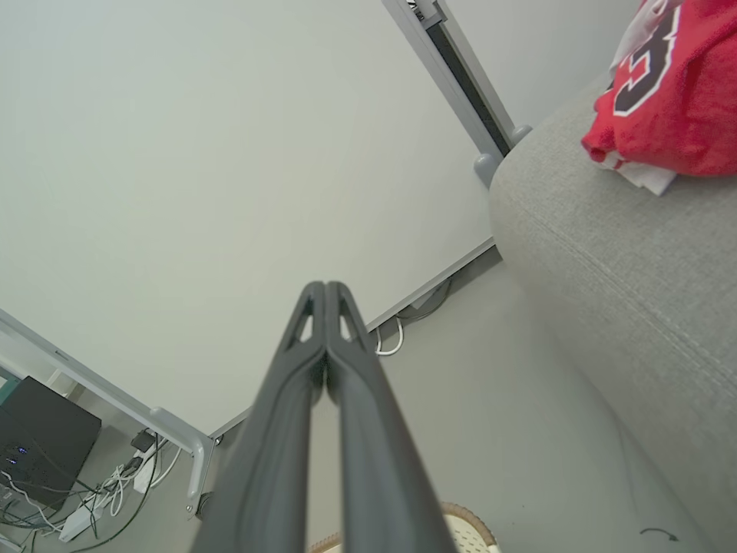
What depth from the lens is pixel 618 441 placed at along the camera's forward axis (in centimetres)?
50.0

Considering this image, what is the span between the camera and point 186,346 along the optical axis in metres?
0.828

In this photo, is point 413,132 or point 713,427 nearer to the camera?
point 713,427

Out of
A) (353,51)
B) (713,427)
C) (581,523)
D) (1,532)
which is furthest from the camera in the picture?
(1,532)

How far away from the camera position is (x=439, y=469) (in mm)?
615

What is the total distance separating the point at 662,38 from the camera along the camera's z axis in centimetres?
22.1

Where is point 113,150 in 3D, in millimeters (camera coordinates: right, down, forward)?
(-447, -222, 608)

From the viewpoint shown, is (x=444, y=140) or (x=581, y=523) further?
(x=444, y=140)

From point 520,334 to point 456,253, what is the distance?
0.209m

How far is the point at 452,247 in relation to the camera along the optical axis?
811 millimetres

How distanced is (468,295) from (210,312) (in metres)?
0.571

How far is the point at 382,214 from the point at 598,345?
20.05 inches

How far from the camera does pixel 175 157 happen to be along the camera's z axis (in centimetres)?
63.2

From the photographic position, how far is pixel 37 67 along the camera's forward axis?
0.530 m

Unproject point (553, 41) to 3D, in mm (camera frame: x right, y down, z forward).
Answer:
(308, -393, 644)

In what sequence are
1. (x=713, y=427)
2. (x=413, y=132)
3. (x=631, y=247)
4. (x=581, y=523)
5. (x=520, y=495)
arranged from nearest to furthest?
(x=713, y=427) → (x=631, y=247) → (x=581, y=523) → (x=520, y=495) → (x=413, y=132)

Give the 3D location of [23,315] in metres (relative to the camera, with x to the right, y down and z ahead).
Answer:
(-0.748, 0.085, 0.726)

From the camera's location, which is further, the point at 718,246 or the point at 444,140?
the point at 444,140

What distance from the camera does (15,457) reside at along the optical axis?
1.372 metres

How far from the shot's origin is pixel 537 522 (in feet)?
1.606

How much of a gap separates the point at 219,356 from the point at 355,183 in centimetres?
51.2

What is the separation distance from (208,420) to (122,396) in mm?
222

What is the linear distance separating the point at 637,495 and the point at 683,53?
467mm
